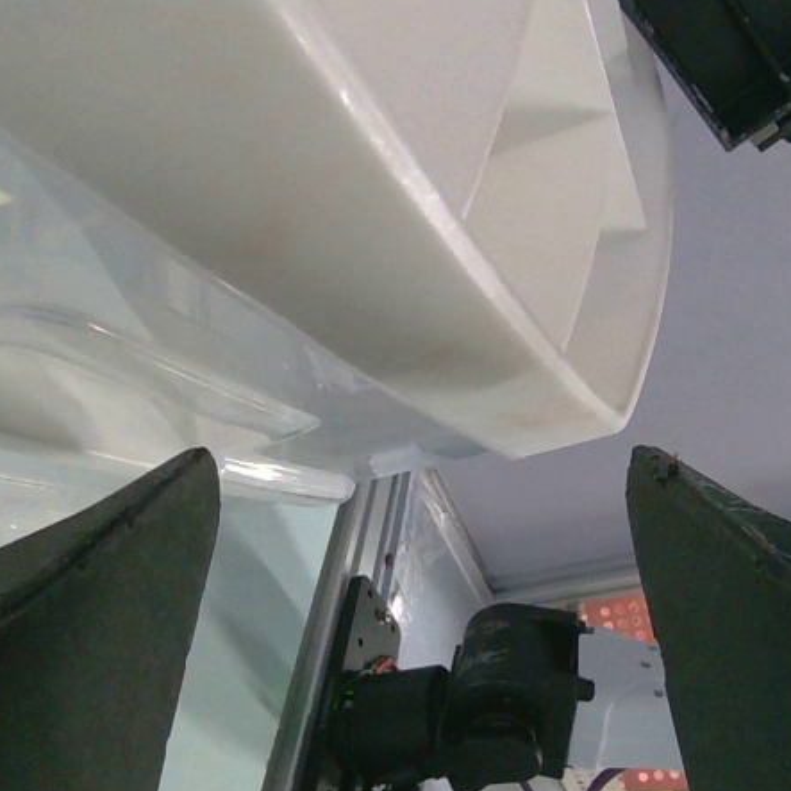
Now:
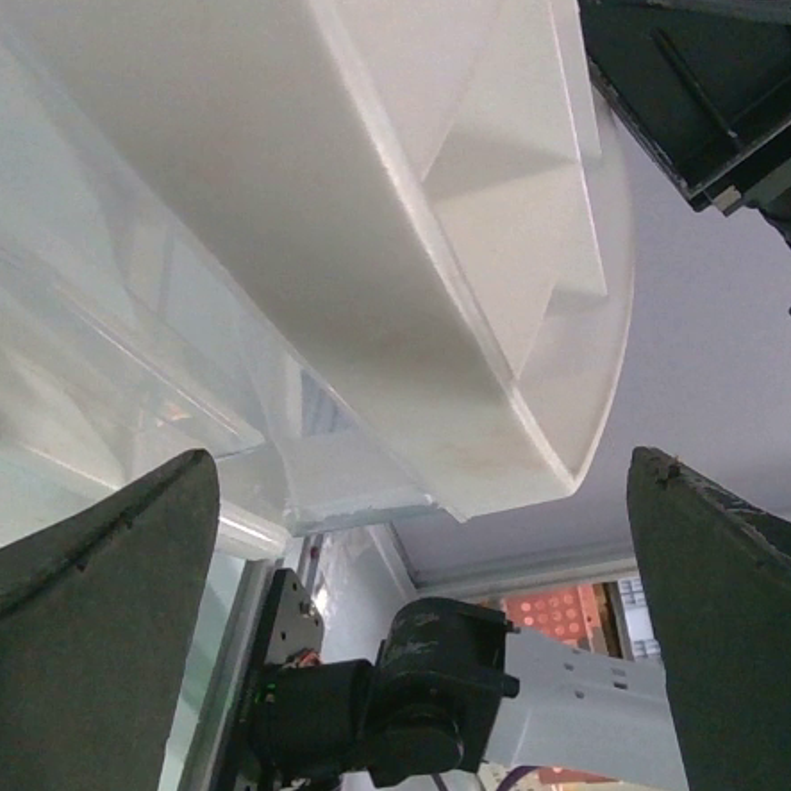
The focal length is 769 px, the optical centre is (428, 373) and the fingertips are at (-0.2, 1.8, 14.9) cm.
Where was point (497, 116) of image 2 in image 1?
[533, 88]
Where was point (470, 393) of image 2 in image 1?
[519, 378]
